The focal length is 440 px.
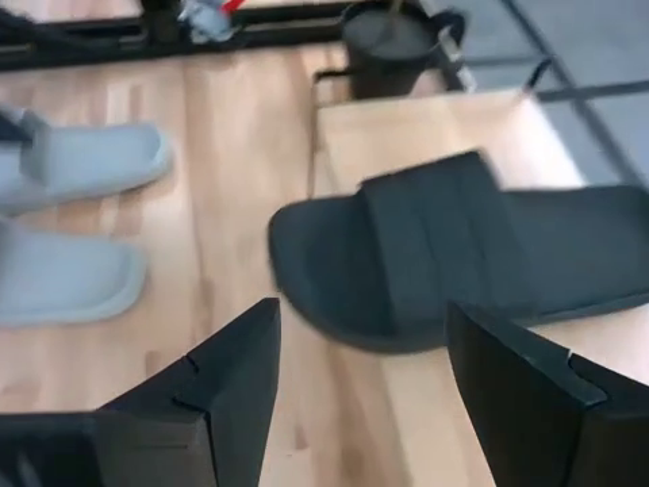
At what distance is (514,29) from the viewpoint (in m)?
2.112

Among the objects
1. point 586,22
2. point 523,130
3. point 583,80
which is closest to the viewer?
point 523,130

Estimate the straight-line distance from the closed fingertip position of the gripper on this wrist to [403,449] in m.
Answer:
0.168

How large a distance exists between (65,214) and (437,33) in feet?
1.559

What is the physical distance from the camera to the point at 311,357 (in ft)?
1.358

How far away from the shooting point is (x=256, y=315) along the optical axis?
9.4 cm

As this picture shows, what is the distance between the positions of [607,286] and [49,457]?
29.1 cm

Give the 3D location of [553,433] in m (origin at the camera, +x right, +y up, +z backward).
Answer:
(0.034, -0.029, -0.065)

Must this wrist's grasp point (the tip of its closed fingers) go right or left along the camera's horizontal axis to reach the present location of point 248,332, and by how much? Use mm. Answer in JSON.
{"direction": "left", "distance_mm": 27}

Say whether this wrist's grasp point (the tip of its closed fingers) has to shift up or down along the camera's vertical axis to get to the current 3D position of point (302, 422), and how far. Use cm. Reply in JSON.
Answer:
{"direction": "down", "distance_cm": 13.9}

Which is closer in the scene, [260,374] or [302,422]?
[260,374]

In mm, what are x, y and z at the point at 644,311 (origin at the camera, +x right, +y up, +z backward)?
(217, -46, -290)

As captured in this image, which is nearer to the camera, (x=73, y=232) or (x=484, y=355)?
(x=484, y=355)

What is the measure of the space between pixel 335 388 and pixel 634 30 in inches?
103.75

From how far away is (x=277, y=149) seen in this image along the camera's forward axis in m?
0.541

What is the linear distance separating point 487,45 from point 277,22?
1721 mm

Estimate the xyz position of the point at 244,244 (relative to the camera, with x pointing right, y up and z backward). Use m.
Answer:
(-0.086, -0.001, -0.472)

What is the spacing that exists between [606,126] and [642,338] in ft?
6.185

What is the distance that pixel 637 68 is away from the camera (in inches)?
78.94

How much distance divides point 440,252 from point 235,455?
18.5cm

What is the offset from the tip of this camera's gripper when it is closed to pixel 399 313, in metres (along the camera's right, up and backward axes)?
(0.027, -0.019, -0.123)

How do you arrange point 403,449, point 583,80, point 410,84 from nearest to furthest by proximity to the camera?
point 403,449, point 410,84, point 583,80

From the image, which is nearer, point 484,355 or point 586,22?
point 484,355

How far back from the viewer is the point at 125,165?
19.13 inches

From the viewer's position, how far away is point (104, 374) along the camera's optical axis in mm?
398

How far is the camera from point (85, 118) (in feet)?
1.810

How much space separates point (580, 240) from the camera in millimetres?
269
